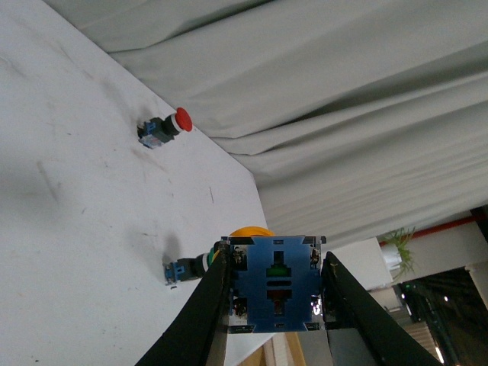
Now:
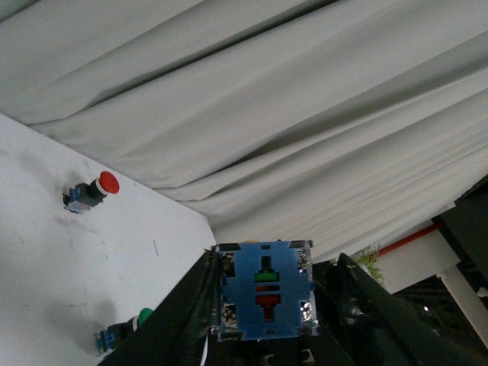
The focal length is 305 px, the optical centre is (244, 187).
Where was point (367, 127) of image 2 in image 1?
[444, 95]
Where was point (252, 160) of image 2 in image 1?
[314, 118]
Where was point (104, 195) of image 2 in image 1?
[178, 132]
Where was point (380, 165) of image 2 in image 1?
[445, 140]
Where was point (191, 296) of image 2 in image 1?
on the gripper
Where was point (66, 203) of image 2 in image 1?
[140, 137]
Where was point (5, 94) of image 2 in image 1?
[95, 14]
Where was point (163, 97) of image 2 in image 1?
[247, 34]
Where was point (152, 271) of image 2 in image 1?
[209, 216]
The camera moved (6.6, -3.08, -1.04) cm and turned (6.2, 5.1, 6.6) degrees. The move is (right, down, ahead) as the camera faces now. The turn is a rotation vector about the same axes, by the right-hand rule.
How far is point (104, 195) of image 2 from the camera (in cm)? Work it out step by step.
Same point in image 1: (178, 132)
Lens distortion: small
With the camera's turn undone = (178, 132) rotated by (-6.2, -5.1, -6.6) degrees = (146, 174)
Parallax in x = 146 - 104 = 42 px
Pixels from centre = 146 - 244 = -98 px
Depth = (focal length × move right - pixels from centre × move ahead) / parallax = (305 × 6.6 - (-98) × (-1.04)) / 42 = (2013 - 101.92) / 42 = 1911.08 / 42 = 45.5 cm
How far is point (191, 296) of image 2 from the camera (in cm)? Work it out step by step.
Same point in image 1: it moves with the camera, so can't triangulate
Estimated depth ≈ 7.5 cm
